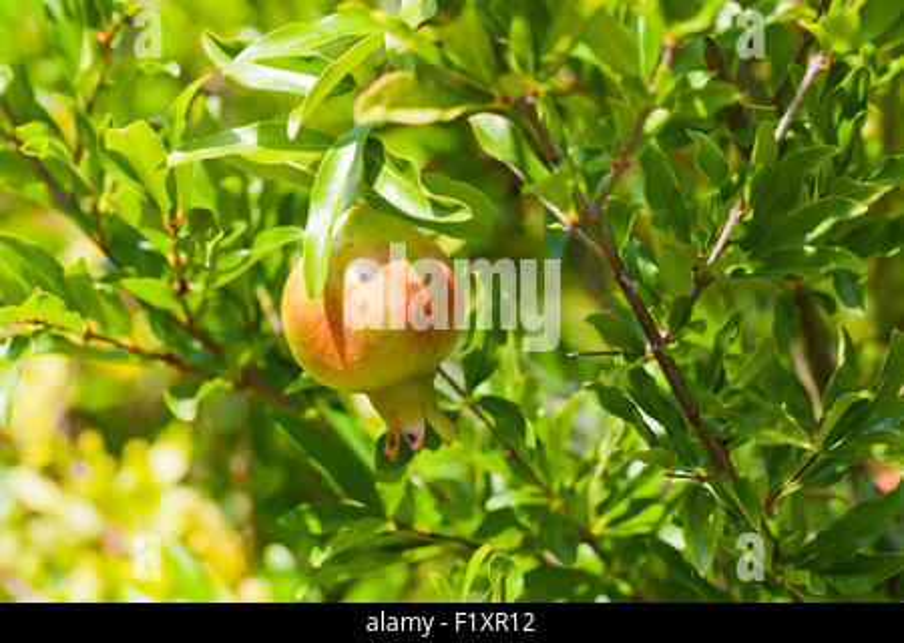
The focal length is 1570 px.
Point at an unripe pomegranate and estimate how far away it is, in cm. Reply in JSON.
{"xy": [378, 322], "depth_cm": 59.1}
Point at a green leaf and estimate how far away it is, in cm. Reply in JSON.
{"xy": [332, 203], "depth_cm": 56.2}
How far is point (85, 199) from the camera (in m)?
0.721
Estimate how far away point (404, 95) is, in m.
0.525
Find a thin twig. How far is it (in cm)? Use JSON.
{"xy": [740, 201], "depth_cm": 60.1}
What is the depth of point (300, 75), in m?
0.599
